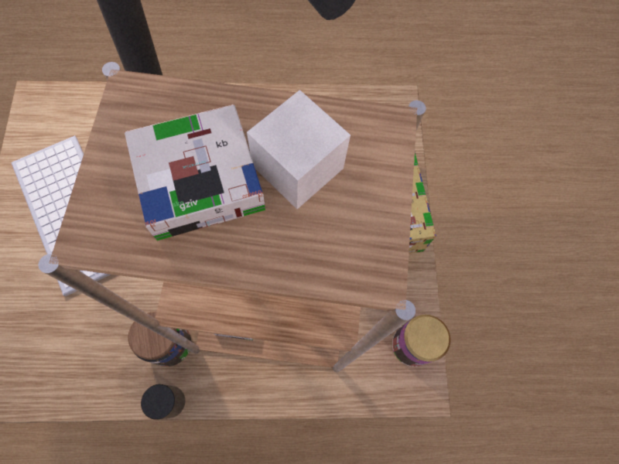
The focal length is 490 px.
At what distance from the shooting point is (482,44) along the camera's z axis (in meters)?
2.06

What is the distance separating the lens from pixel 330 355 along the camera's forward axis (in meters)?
0.85

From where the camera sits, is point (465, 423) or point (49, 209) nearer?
point (49, 209)

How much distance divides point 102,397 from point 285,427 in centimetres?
82.1

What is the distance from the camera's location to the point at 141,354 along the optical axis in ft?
2.43

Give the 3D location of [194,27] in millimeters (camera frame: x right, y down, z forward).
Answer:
(-481, -856, 2036)

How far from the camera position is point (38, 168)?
0.95 metres

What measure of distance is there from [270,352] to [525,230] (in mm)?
1280

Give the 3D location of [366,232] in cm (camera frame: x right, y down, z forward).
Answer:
(4.1, 0.0, 35.4)

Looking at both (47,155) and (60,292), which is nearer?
(60,292)

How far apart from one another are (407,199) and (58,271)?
25.6 cm

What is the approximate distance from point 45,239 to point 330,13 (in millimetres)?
649

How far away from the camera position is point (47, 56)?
1.96 metres

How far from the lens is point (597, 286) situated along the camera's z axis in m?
1.71

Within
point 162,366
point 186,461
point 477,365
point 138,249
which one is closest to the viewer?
point 138,249

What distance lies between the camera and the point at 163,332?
0.62 meters

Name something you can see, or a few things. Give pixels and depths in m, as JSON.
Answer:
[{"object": "box", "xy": [193, 172], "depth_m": 0.333}, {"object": "can", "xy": [421, 341], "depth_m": 0.768}, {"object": "cylinder", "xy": [162, 401], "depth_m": 0.753}, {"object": "block", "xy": [298, 148], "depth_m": 0.320}]

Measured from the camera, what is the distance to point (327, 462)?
1496 millimetres
